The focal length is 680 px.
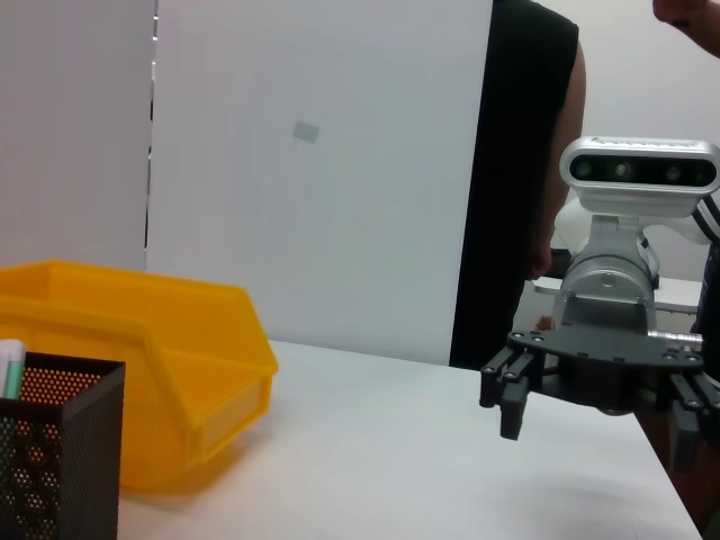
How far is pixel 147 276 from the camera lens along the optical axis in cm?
56.9

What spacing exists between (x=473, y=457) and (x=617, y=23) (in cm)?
219.9

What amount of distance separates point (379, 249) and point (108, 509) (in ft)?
1.71

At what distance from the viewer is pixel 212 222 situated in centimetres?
87.0

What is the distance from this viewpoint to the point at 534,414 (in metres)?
0.69

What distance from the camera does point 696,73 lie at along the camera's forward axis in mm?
2335

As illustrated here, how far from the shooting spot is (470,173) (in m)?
0.81

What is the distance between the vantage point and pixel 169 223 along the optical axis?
87.9 centimetres

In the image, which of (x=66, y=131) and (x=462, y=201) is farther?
(x=462, y=201)

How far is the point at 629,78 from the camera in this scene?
7.802ft

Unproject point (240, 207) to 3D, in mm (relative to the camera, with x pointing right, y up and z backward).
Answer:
(-141, 82, -860)

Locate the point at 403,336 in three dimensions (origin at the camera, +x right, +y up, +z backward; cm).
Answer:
(6.3, -8.0, -85.1)

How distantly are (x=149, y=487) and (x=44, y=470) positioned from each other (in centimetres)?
16.5

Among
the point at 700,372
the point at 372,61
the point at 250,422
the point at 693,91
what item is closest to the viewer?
the point at 700,372

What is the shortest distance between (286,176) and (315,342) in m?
0.21

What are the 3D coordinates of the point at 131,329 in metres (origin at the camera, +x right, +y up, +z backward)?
(-0.138, -0.035, -0.429)

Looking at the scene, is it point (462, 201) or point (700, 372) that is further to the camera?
point (462, 201)

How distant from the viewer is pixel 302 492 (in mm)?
483

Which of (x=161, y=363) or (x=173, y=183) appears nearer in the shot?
(x=161, y=363)

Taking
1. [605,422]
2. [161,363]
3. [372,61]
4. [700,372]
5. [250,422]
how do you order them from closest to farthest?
1. [700,372]
2. [161,363]
3. [250,422]
4. [605,422]
5. [372,61]

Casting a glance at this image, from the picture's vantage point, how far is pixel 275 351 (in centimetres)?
82.7

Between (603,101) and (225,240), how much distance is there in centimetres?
193.4

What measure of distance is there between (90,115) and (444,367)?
1.611 feet
